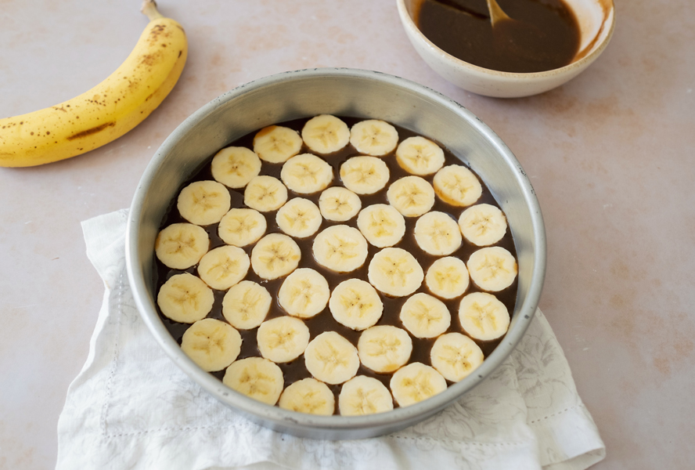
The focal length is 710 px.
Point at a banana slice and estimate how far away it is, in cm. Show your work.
Position in the image: (211, 344)
Opposite edges: (181, 338), (240, 350)
Size in pixels = √((240 − 181)² + (350 − 338)²) = 60 px
Real size ≈ 3.2 cm
Depth = focal length × real size ÷ size in pixels = 710 × 3.2 ÷ 60 = 37.9 cm
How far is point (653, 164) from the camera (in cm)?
48.0
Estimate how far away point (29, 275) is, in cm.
42.3
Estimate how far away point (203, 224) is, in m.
0.419
